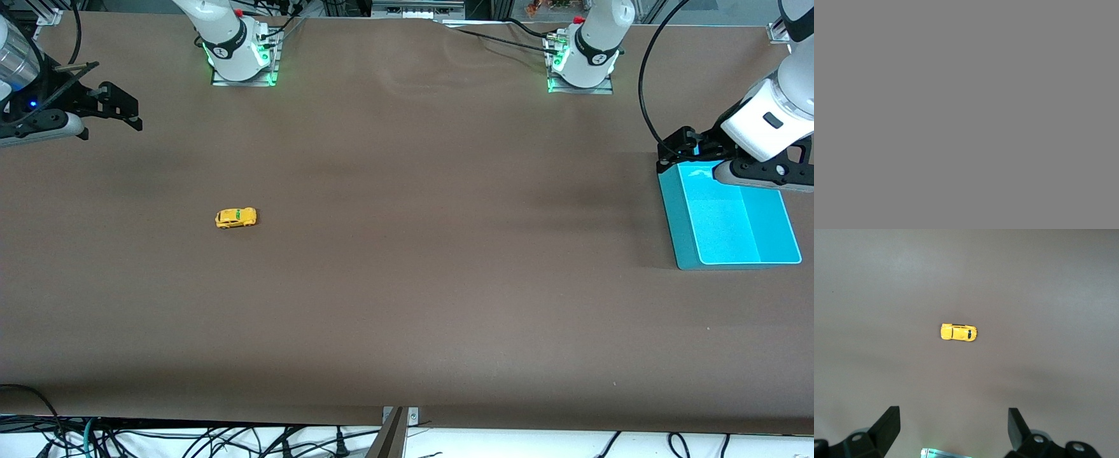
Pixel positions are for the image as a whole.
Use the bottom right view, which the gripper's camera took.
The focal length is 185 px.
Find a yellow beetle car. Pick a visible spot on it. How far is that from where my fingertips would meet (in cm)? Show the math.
Where the fingertips would meet: at (955, 411), depth: about 16.4 cm
Yellow beetle car: at (959, 332), depth: about 53.1 cm
Forward = object depth - fingertip depth = 53.1 - 16.4 = 36.7 cm
Right of the fingertips: about -1.2 cm
Down from the fingertips: about -9.4 cm
Straight-line distance = sqrt(forward^2 + right^2 + down^2) = sqrt(36.7^2 + (-1.2)^2 + (-9.4)^2) = 37.9 cm
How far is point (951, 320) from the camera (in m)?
0.56
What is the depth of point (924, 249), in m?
0.52
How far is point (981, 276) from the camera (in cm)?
52.7
